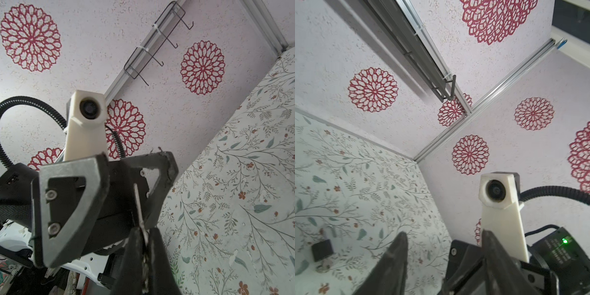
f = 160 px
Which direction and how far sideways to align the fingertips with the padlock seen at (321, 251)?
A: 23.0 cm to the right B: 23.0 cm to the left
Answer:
B
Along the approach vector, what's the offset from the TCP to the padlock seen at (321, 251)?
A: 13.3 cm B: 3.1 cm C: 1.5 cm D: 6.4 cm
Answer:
A
